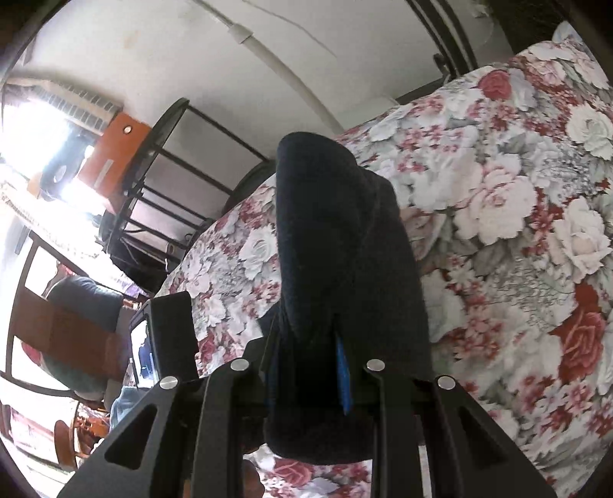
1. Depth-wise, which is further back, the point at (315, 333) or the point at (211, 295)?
the point at (211, 295)
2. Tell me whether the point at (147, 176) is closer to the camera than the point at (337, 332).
no
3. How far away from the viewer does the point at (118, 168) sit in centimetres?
roughly 41.7 cm
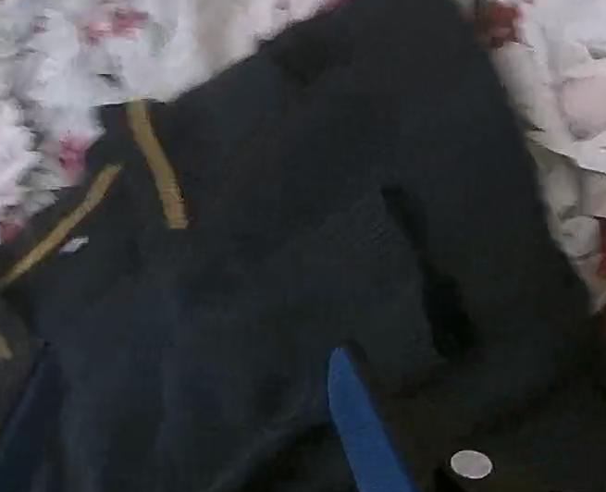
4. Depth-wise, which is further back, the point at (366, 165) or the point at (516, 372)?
the point at (366, 165)
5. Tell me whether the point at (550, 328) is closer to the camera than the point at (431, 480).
no
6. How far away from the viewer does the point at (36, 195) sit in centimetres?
roughly 29.1 cm
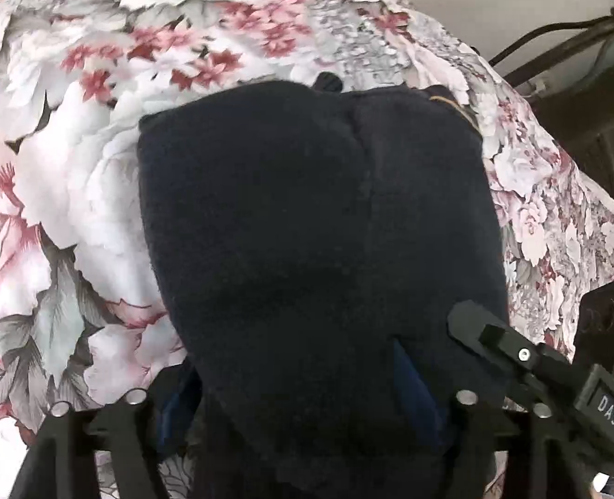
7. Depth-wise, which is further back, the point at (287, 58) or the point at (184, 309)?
the point at (287, 58)
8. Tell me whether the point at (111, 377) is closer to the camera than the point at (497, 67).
yes
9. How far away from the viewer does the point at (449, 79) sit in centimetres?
roughly 18.6 cm
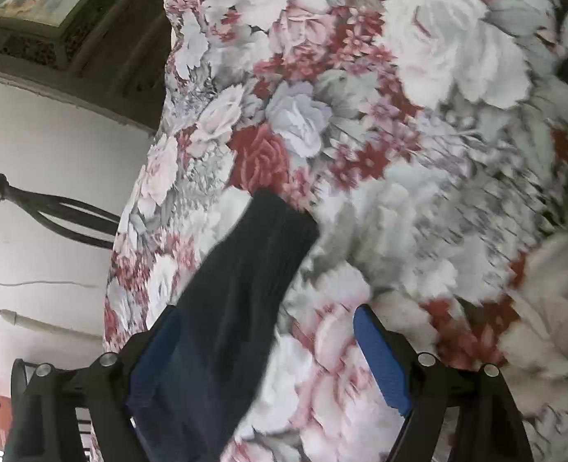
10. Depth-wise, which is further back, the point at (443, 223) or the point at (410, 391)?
the point at (443, 223)
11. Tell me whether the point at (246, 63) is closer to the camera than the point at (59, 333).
yes
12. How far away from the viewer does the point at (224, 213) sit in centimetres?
roughly 19.5 cm
